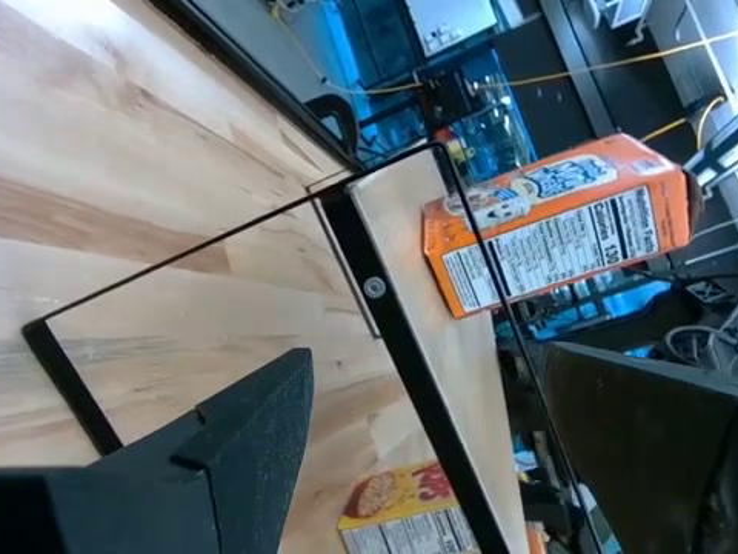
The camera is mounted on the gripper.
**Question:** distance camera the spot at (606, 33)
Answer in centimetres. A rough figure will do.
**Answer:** Estimated at 283 centimetres.

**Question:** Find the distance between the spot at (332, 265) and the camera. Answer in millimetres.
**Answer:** Roughly 573 millimetres from the viewpoint.

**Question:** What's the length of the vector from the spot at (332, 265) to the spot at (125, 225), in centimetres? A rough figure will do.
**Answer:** They're about 30 centimetres apart.

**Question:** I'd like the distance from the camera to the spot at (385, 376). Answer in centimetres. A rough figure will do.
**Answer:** It's roughly 59 centimetres from the lens.

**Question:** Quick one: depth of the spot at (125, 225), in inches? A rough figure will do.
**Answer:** Somewhere near 11 inches.

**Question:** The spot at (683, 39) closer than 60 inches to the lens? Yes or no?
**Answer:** No

